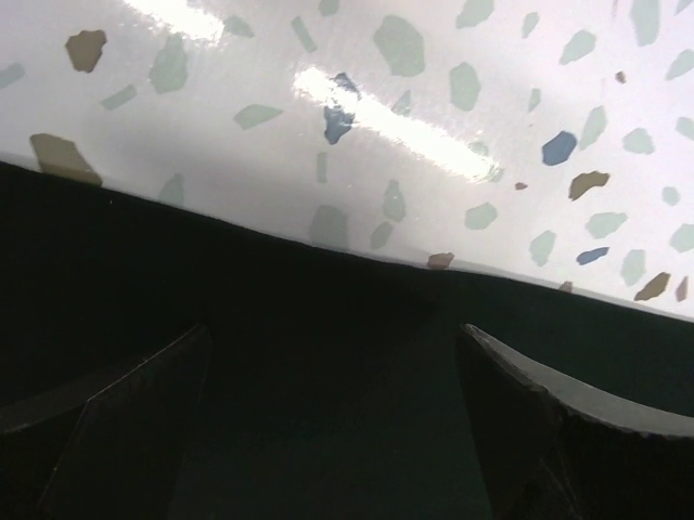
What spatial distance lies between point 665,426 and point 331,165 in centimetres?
11.4

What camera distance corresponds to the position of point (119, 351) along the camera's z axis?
0.476 feet

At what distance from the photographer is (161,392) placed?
0.11 meters

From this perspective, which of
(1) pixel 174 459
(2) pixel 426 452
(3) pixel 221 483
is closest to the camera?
(1) pixel 174 459

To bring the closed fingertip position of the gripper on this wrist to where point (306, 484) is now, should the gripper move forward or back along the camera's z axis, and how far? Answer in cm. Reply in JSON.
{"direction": "forward", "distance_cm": 3.7}

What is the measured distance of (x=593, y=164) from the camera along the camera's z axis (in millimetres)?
171

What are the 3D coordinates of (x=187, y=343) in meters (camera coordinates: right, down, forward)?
(-0.050, 0.024, 0.126)

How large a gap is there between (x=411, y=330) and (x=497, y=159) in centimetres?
7.4

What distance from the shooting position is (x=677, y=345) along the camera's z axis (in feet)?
0.71

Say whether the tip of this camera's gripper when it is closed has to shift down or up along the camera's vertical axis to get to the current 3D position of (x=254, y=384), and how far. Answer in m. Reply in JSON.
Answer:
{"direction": "down", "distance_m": 0.022}

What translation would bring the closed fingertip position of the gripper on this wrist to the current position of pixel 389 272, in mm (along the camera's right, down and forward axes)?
(22, -21, 11)

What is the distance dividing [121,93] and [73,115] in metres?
0.01

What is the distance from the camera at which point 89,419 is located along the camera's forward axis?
7.9 centimetres

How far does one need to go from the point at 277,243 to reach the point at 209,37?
6.5 cm

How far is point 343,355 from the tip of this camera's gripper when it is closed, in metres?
0.02

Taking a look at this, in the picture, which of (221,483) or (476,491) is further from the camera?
(476,491)

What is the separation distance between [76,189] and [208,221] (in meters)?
0.04

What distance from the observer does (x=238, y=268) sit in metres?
0.14

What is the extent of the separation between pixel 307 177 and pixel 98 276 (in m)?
0.07

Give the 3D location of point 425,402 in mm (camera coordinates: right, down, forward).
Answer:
(31, 61, 184)

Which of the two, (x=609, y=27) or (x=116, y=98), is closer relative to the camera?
(x=116, y=98)

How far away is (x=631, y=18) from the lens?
0.504 feet

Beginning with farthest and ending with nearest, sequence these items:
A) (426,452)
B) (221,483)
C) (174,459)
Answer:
(426,452) > (221,483) > (174,459)

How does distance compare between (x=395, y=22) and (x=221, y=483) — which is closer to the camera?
(x=395, y=22)

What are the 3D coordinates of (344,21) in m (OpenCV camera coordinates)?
(-0.003, -0.075, 0.130)

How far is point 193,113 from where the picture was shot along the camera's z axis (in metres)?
0.13

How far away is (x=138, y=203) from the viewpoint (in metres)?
0.13
